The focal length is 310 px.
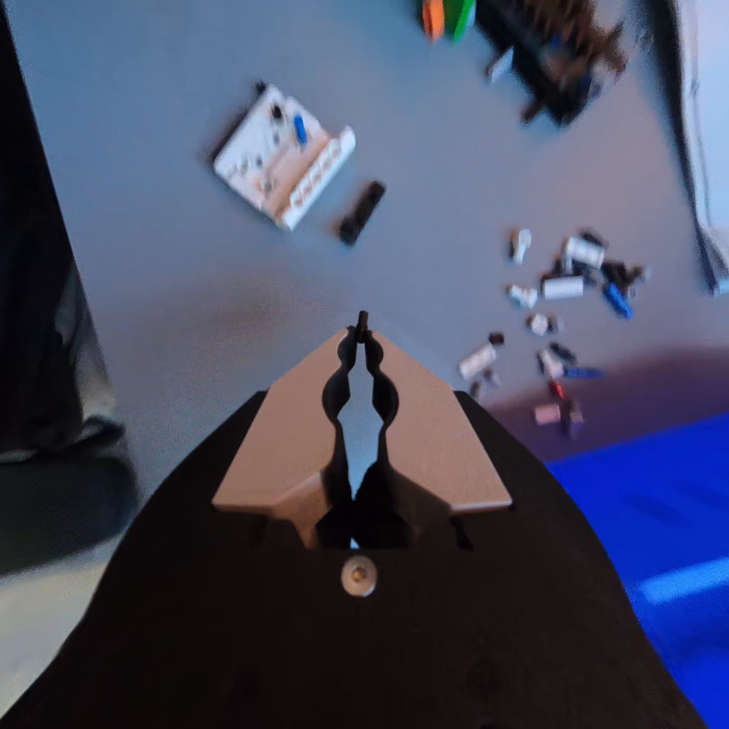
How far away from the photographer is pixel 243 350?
187 millimetres

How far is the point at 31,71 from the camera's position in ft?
0.542

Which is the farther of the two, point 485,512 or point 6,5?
point 6,5

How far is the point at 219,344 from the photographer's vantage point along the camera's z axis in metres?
0.186

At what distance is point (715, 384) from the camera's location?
0.203m

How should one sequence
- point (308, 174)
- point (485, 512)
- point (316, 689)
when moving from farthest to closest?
point (308, 174) → point (485, 512) → point (316, 689)

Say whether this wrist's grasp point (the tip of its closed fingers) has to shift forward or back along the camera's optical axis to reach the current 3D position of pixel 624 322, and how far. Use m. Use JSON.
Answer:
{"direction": "forward", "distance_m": 0.043}

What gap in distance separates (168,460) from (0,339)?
0.214 m

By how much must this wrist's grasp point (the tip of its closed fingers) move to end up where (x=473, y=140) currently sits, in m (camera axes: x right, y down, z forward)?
(0.065, -0.117, 0.028)

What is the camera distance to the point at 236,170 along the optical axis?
169 mm

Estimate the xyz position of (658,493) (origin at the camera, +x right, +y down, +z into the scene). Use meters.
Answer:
(0.142, 0.062, 0.148)

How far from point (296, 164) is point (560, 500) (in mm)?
192

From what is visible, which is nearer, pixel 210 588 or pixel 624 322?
pixel 210 588

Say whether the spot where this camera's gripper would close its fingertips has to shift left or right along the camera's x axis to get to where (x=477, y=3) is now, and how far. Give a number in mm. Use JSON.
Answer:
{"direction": "right", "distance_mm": 62}

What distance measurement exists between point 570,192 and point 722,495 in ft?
0.567

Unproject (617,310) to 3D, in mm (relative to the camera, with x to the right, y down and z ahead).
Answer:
(160, -34, 194)

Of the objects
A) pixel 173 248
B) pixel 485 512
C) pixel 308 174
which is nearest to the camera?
pixel 485 512

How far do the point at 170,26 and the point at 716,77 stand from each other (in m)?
0.307

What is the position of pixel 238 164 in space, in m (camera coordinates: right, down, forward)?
(-0.070, -0.110, 0.169)

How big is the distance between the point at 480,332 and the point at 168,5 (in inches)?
9.89

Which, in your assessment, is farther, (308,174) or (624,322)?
(624,322)

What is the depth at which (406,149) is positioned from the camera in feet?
0.587

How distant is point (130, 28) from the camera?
16.6cm

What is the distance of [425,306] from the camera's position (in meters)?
0.189

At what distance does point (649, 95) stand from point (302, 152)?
0.208m

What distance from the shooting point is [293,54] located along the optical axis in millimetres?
171

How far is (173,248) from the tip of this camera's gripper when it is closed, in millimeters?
125
